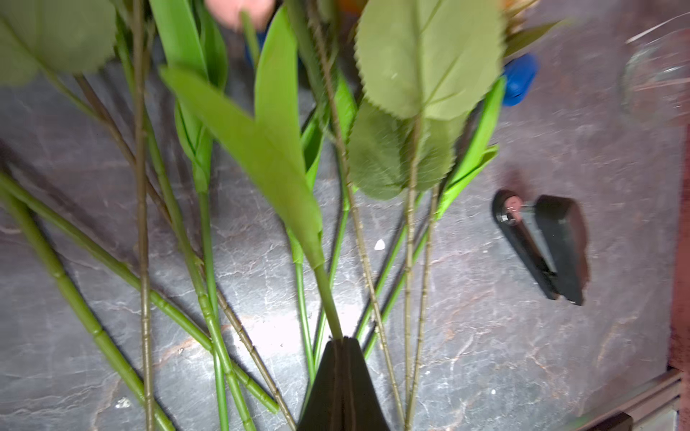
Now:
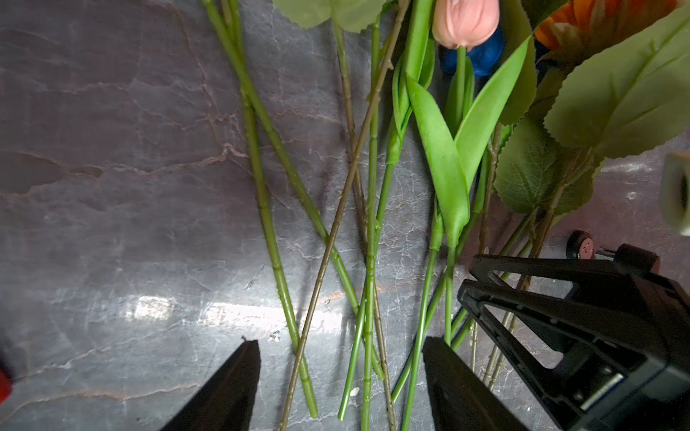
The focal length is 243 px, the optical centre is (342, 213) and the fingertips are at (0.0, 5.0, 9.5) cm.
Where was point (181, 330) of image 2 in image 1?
out of view
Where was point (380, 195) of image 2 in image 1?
[199, 228]
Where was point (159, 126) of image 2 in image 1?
out of view
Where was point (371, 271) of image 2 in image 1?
[207, 310]
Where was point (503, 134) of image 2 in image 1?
[346, 121]
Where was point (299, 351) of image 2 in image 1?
[149, 412]
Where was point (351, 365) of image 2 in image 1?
[221, 411]
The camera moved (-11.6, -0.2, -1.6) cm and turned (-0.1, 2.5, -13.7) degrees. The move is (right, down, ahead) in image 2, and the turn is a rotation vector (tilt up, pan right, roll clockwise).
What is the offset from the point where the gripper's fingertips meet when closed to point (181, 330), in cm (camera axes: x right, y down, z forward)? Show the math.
Match in image 1: out of view, so can't triangulate
Estimated depth ≈ 13.2 cm
Right of the camera ≈ -8.8 cm
Down from the camera ≈ 6.0 cm
Offset = (right, down, depth) - fingertips = (-8.8, 6.0, 13.2) - (0.0, 5.0, 9.5) = (-8.8, 1.0, 3.7) cm
Is that point where the fingertips would close? no
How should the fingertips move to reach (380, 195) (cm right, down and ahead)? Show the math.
Match in image 1: (199, 228)
Lens distortion: small
Corrected for the turn = (199, 228) rotated by (0.1, -2.5, 13.7) degrees = (185, 191)
Shift in x = 185 - 380 = -195 px
Pixels from centre = 185 - 342 = -157 px
Depth = (focal length * move right - pixels from centre * move ahead) / shift = (243 * (-11.6) - (-157) * (-1.6)) / (-195) = (-2818.8 - 251.2) / (-195) = -3070 / (-195) = 15.7 cm
Right of the camera = (x - centre x) * depth / focal length = (380 - 342) * 15.7 / 243 = 2.5 cm
Down from the camera = (y - centre y) * depth / focal length = (195 - 213) * 15.7 / 243 = -1.2 cm
Offset = (right, down, depth) - fingertips = (2.5, -1.2, 15.7) - (0.0, 5.0, 9.5) = (2.5, -6.2, 6.2) cm
Is that point where the fingertips would close? no
